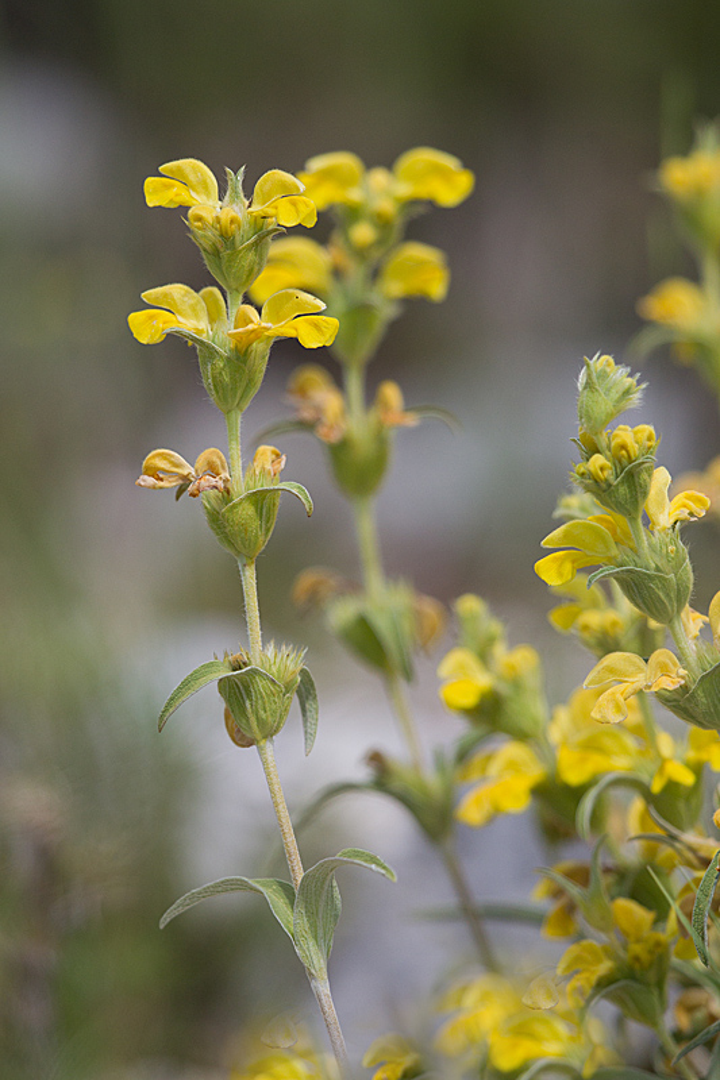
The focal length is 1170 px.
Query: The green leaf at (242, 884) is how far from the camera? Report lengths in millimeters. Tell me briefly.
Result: From the viewpoint of this photo, the green leaf at (242, 884) is 299 millimeters away.
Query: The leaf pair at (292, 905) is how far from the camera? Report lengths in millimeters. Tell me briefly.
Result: From the viewpoint of this photo, the leaf pair at (292, 905) is 310 millimeters away.
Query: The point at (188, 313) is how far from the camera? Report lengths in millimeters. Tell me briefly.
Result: From the viewpoint of this photo, the point at (188, 313) is 329 millimeters away.
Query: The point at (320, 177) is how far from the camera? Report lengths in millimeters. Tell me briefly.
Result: From the viewpoint of this photo, the point at (320, 177) is 433 millimeters away.
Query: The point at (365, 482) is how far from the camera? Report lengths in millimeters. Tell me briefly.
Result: From the viewpoint of this photo, the point at (365, 482) is 451 millimeters away.
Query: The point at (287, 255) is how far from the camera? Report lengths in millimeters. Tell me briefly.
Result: From the viewpoint of this photo, the point at (287, 255) is 449 millimeters away.
